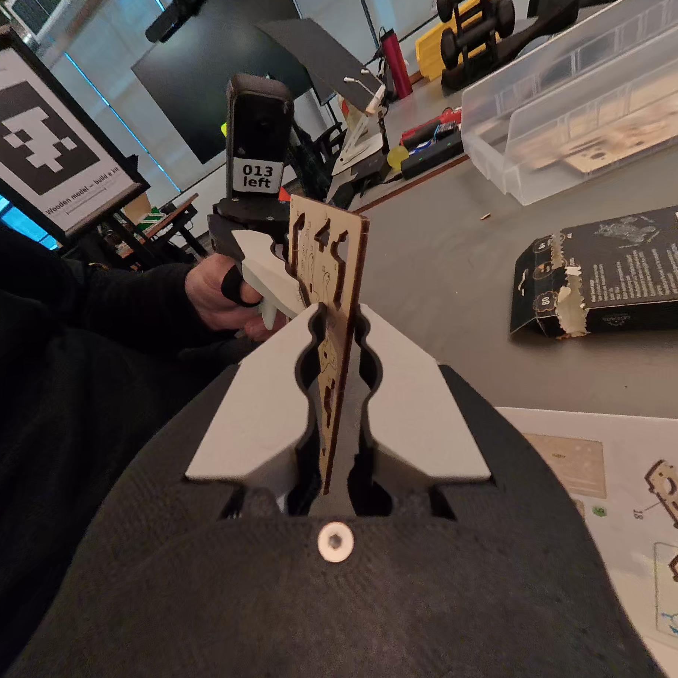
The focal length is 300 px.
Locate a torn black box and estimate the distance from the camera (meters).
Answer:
(620, 279), 0.192 meters

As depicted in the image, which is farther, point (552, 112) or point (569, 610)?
point (552, 112)

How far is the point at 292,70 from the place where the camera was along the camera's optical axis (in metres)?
2.839

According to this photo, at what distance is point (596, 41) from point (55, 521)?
719 millimetres

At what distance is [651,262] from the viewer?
189 millimetres

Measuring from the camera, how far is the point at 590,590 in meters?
0.048

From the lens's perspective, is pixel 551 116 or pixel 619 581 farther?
pixel 551 116

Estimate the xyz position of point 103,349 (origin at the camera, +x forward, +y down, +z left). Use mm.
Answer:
(289, 10, 226)

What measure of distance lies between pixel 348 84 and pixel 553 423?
3.050ft

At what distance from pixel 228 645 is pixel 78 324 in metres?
0.387

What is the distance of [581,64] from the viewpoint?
389mm

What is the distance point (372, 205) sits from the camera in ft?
1.910

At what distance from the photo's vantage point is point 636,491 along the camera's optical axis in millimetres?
110

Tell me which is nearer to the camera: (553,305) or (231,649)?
(231,649)

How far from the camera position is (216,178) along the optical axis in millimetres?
4741

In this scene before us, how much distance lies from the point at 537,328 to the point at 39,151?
35.36 inches

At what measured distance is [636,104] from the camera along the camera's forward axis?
268 mm

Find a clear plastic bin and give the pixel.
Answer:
[581, 113]

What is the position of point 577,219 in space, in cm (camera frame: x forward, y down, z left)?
(28.8, -11.7, -23.1)
